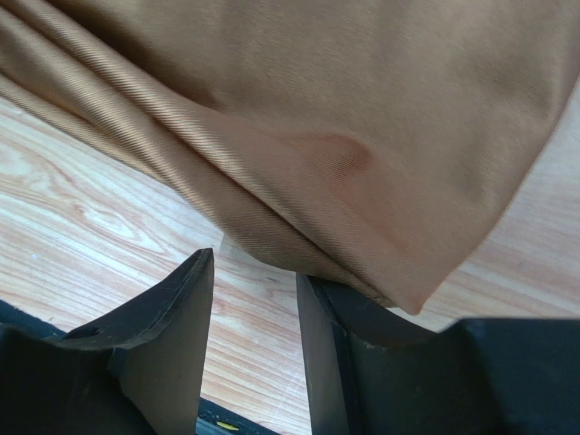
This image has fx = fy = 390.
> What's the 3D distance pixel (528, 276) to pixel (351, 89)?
89 mm
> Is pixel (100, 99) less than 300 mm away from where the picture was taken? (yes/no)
yes
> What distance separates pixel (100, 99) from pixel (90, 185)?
48 mm
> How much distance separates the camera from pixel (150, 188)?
155 mm
